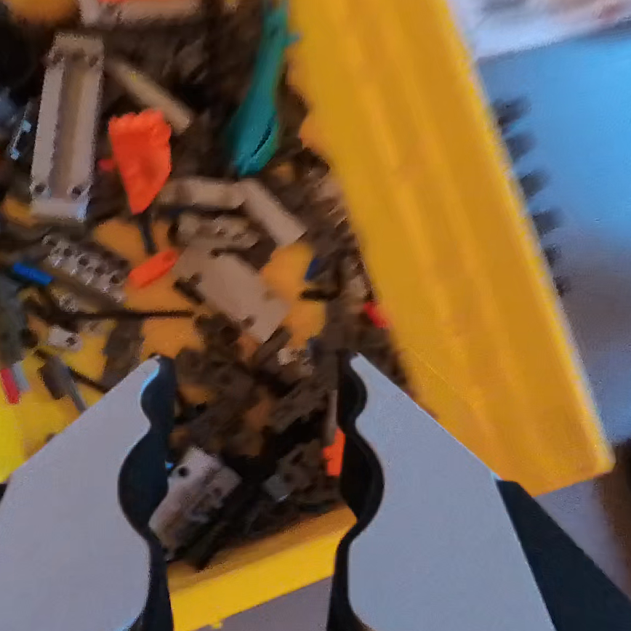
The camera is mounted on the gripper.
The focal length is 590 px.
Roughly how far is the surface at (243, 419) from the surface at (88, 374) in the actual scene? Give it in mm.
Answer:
~75 millimeters
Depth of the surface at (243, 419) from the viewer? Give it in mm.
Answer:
270 millimeters, roughly.
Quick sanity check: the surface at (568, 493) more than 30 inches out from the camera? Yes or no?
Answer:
No.
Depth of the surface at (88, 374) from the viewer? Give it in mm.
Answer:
Maybe 260 millimeters.
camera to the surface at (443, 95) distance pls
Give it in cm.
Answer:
Around 24.2 centimeters.
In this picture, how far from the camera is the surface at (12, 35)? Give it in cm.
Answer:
Estimated at 26.5 centimeters.
